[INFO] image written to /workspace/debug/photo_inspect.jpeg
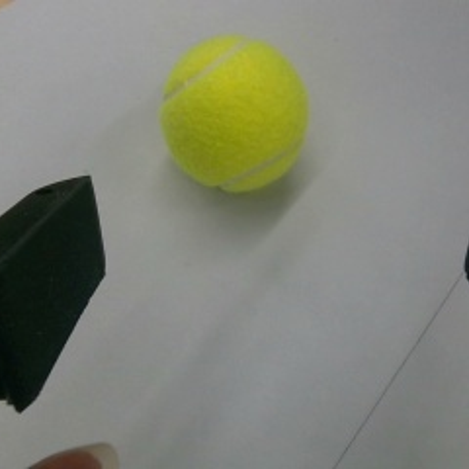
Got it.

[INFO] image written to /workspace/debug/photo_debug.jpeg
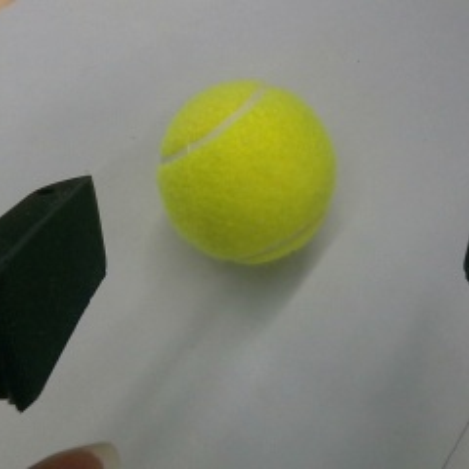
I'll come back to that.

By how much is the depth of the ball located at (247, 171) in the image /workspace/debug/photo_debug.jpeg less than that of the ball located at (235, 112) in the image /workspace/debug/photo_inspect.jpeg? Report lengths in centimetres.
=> 3.3cm
